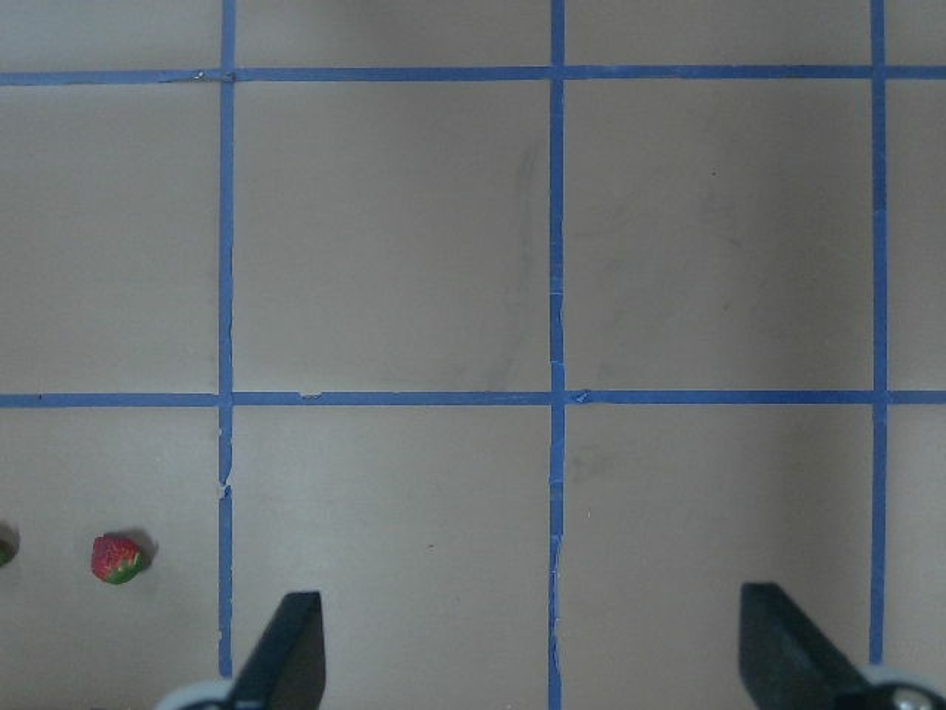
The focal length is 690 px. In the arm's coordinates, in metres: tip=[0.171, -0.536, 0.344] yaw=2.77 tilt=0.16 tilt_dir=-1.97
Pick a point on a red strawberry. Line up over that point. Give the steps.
Red strawberry: pixel (116, 555)
Where the gripper would land: (496, 461)
Offset right in the image ≈ -0.273 m
Offset up in the image ≈ -0.058 m
Image right, in the arm's axes = (cos(yaw), sin(yaw)) = (cos(2.77), sin(2.77)) = (-0.932, 0.363)
Image up, in the arm's axes = (-sin(yaw), cos(yaw)) = (-0.363, -0.932)
Move = offset right * image right + offset up * image up = -0.273 * (-0.932, 0.363) + (-0.058) * (-0.363, -0.932) = (0.275, -0.045) m
Goal = tip + move = (0.171, -0.536) + (0.275, -0.045) = (0.446, -0.581) m
Distance to move = sqrt(0.275^2 + (-0.045)^2) = 0.279 m
Lined up before moving (within 0.02 m)? 0.279 >= 0.02, so no
